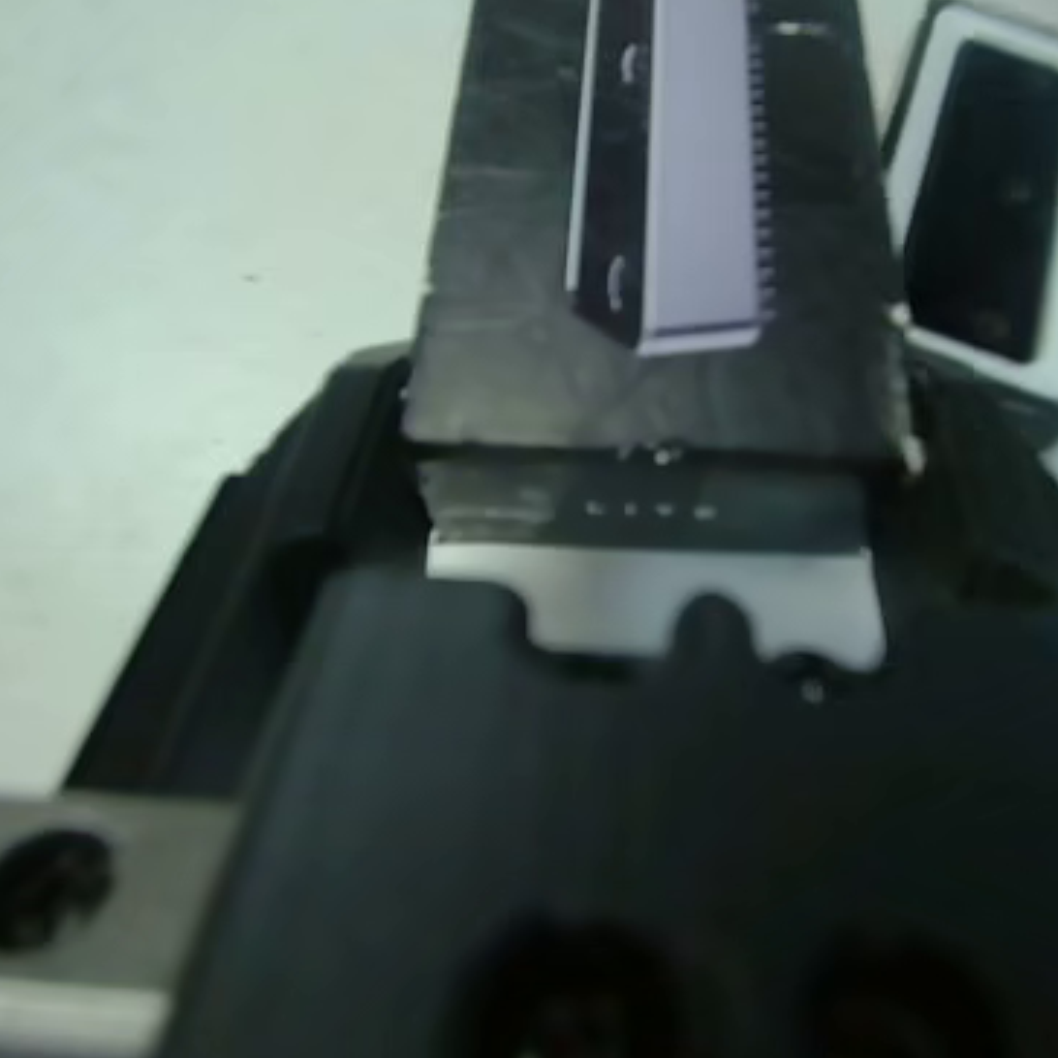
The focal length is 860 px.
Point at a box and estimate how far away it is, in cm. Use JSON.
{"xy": [658, 358], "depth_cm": 9.3}
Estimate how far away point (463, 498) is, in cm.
9.7
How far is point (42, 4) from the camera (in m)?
0.194
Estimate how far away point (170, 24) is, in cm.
19.6
